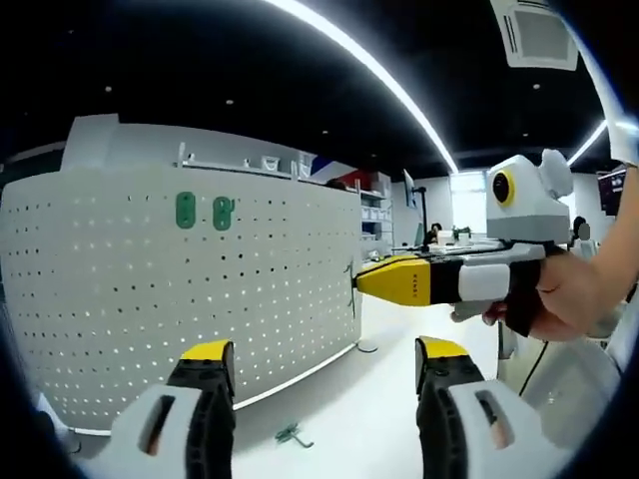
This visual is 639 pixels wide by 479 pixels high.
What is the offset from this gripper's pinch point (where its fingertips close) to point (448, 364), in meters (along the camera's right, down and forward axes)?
(0.062, 0.007, -0.050)

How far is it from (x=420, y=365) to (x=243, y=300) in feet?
0.823

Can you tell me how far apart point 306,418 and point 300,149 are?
3.895 m

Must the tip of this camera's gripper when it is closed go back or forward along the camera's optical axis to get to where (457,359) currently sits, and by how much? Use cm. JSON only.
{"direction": "back", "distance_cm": 4.8}

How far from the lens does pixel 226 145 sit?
2574mm

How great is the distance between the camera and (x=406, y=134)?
3254 mm

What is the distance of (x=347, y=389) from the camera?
0.318 metres

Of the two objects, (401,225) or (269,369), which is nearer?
(269,369)

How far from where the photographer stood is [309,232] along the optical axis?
369 mm

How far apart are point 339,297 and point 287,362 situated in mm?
174

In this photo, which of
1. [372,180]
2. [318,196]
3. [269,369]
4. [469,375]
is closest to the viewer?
[469,375]

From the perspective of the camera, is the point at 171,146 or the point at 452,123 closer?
the point at 171,146

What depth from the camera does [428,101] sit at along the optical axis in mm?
2249

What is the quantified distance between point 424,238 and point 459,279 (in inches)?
89.55

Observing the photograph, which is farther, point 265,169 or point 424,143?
point 424,143

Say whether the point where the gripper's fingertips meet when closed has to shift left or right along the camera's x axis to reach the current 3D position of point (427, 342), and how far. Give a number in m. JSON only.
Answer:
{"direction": "right", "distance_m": 0.062}

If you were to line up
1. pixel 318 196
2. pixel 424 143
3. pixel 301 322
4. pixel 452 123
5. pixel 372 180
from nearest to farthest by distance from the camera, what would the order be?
1. pixel 301 322
2. pixel 318 196
3. pixel 452 123
4. pixel 424 143
5. pixel 372 180

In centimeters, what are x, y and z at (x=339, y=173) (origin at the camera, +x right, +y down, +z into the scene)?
(38.2, -153.6, 444.2)

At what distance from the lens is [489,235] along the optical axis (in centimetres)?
14.5

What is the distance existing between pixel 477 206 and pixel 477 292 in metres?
6.209

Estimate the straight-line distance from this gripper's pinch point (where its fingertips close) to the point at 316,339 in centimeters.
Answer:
29.6

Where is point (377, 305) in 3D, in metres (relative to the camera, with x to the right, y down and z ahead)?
(0.210, 0.237, 0.760)

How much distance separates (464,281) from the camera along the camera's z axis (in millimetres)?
99

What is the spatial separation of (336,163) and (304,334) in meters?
4.449

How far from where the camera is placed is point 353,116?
2742 mm

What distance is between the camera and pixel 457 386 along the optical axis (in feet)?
0.184

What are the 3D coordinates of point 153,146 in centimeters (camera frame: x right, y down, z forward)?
(-213.3, -122.6, 180.5)
